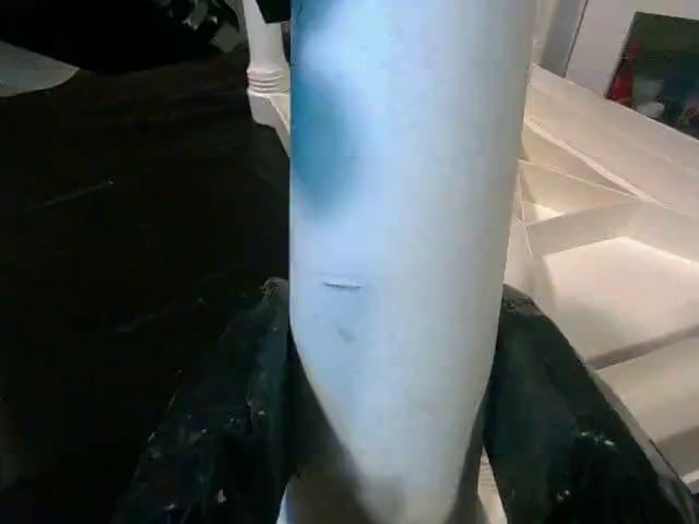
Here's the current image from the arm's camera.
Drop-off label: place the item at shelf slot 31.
> Estimate, in the real 3D scene, the distance from the surface at (x=370, y=388) to the leg at (x=405, y=218).
About 2.9 cm apart.
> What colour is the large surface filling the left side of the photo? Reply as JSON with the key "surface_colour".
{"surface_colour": "black"}
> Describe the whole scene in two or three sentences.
Two dark gripper jaws are closed around a smooth white upright cylinder with a bluish tint on part of it and a small mark on its front. To the right is a cream-white structure with ridges and recessed sections, and to the left is a large, very dark area. A white post with ringed detailing stands behind the cylinder near the top.
> How far does the camera sit from the surface at (x=463, y=241)?
Roughly 6.8 cm from the viewpoint.
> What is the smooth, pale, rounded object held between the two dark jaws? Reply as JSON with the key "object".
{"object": "white cylinder or tube"}
> Depth estimate for the leg at (x=405, y=218), please.
It's 6.5 cm away.
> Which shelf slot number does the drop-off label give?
Slot 31
> What depth does the camera see the surface at (x=446, y=485) at?
Maybe 7.9 cm.
